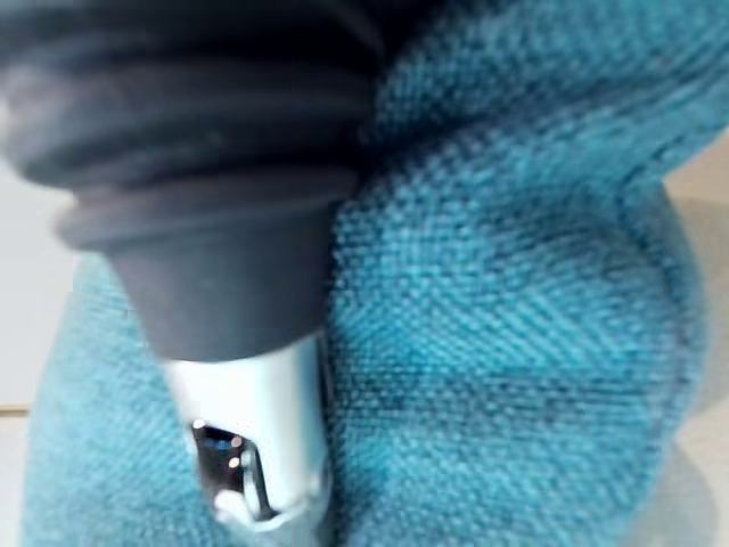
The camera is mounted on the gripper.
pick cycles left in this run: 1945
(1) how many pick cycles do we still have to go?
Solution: There are 1945 pick cycles left in this run.
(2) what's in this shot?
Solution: A close-up of a dark ribbed part with a shiny metal tip in front of a creased, woven fabric item in blue, on a pale surface.
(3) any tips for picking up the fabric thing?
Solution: It looks soft and already creased, so pinch a fold gently and lift slowly so the metal end doesn't snag the weave.
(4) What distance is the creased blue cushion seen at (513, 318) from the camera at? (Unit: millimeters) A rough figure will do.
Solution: 80 mm
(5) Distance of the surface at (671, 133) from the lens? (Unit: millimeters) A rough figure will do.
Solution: 83 mm
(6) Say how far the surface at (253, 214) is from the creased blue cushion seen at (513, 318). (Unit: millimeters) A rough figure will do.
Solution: 62 mm
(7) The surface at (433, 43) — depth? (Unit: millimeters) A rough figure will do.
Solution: 77 mm
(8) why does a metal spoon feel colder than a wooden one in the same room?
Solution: Metal conducts heat away from your hand faster than wood does, so it feels colder even at the same temperature.
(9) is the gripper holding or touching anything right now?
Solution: The dark part with the metal end looks right up against the blue fabric, but I can't tell from this view whether it has a grip on it.
